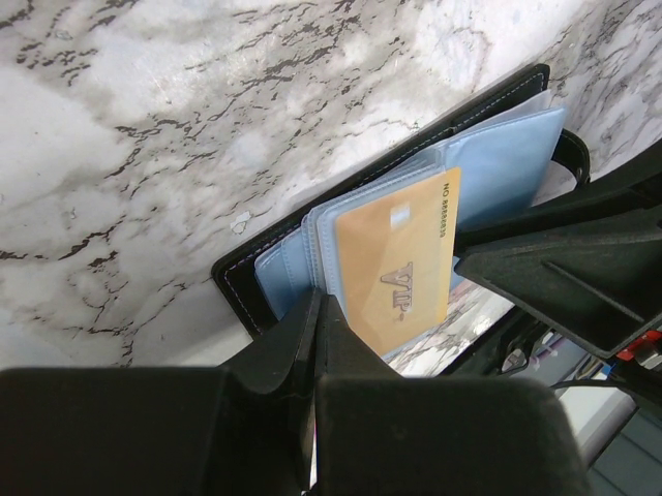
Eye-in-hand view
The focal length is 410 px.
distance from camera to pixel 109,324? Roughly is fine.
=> Along the camera's viewing axis, pixel 109,324 is 11 cm out.
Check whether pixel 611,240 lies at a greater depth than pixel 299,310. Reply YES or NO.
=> YES.
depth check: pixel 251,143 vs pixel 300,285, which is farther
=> Of the two, pixel 251,143 and pixel 300,285, the farther is pixel 300,285.
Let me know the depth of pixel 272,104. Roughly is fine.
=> From the lens, pixel 272,104 is about 11 cm away.
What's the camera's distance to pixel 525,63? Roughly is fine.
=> From the viewpoint of this photo, pixel 525,63 is 17 cm away.
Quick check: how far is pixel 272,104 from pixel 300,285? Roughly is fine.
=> The distance separating pixel 272,104 and pixel 300,285 is roughly 6 cm.
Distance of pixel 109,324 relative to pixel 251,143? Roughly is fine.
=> Pixel 251,143 and pixel 109,324 are 6 cm apart.
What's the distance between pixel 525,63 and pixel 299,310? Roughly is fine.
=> The distance from pixel 525,63 to pixel 299,310 is 14 cm.
